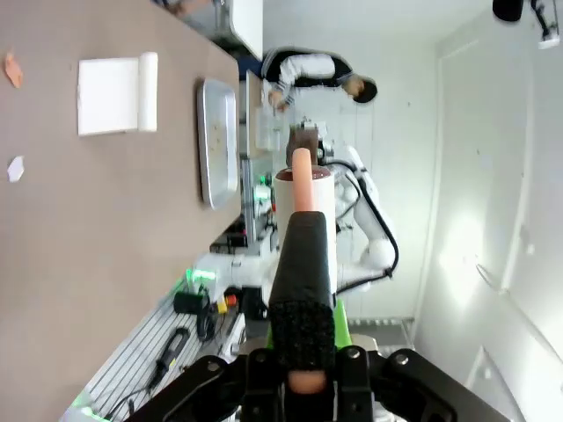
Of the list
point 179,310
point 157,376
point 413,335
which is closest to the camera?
point 157,376

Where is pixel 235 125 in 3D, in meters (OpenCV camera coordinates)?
(-0.155, -0.306, 1.038)

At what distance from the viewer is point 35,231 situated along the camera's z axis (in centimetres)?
29.0

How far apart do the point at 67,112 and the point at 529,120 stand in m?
2.473

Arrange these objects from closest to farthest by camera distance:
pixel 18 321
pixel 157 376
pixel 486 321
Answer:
pixel 18 321
pixel 157 376
pixel 486 321

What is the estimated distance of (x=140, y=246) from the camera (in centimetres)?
53.2

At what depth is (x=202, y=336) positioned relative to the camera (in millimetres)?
1159

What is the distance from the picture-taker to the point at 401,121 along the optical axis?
3.504 meters

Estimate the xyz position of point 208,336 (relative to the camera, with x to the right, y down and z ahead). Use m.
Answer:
(-0.296, 0.486, 1.206)

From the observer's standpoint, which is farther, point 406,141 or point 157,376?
point 406,141

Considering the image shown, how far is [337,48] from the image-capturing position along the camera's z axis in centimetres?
341.1

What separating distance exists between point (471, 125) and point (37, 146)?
10.708ft

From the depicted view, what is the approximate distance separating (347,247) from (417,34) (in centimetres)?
273.7

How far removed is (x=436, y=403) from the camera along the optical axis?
73mm

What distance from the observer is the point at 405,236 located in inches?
150.74

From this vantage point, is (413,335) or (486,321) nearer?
(486,321)

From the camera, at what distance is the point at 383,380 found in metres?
0.091

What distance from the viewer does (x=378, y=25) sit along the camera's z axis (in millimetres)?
3081

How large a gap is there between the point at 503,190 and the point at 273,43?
3000 millimetres

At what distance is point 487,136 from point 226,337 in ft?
8.511

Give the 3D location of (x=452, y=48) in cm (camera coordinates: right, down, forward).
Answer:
(188.6, -184.5, 282.7)

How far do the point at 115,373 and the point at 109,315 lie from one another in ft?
0.993

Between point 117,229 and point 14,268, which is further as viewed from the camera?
point 117,229
